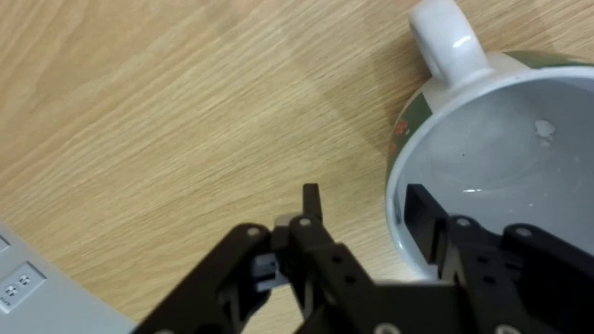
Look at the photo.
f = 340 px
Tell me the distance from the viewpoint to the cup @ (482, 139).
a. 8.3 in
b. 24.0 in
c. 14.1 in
a
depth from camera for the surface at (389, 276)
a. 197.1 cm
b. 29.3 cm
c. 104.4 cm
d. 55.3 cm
b
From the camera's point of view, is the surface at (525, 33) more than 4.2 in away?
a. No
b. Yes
b
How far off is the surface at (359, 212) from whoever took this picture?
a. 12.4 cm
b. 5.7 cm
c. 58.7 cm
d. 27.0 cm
d
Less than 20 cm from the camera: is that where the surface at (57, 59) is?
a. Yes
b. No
b
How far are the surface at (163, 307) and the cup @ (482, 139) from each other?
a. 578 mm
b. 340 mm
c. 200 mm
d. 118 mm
c
